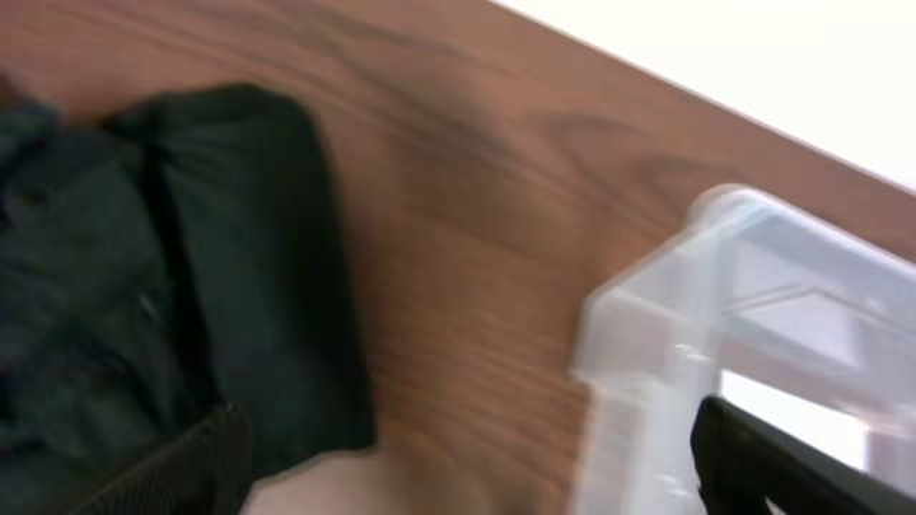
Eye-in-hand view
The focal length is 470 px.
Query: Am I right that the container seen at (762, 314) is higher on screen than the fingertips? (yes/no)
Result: yes
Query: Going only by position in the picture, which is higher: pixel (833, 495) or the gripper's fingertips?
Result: the gripper's fingertips
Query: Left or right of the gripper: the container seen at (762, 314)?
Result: right
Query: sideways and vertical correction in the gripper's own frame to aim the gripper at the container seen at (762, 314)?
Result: 19.2 cm right and 8.9 cm down
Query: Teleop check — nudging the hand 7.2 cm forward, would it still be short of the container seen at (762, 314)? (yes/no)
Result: yes
